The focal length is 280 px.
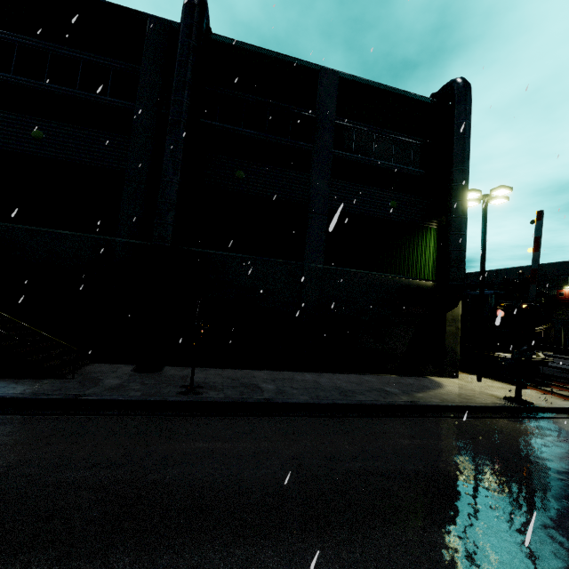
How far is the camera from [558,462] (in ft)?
22.3

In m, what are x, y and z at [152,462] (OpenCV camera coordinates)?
(-2.43, 3.28, 5.24)

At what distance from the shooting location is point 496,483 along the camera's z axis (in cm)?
564

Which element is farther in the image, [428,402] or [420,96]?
[420,96]

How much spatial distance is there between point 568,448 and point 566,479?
2414 mm

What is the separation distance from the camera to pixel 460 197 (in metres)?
14.1

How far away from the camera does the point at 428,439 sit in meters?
7.43

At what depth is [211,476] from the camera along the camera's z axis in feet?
16.3

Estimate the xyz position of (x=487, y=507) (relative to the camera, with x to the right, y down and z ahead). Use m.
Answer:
(3.47, 3.80, 4.86)

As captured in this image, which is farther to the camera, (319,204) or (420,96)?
(420,96)

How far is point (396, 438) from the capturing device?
7.30 m

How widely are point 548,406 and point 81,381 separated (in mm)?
16450

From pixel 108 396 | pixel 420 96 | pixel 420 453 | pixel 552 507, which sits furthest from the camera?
pixel 420 96

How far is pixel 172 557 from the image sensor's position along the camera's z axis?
11.0 feet

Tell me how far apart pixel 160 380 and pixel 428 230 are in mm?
14548

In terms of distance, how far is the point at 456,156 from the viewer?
1441 centimetres

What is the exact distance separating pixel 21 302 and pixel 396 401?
561 inches

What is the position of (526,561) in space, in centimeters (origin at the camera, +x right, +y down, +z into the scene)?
(322, 369, 379)

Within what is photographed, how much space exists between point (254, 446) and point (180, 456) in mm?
1529

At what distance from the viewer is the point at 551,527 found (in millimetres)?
4492

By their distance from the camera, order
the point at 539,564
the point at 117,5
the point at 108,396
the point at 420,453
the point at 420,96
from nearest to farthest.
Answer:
the point at 539,564, the point at 420,453, the point at 108,396, the point at 117,5, the point at 420,96

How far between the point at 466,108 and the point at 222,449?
1838 centimetres

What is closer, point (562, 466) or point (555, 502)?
point (555, 502)
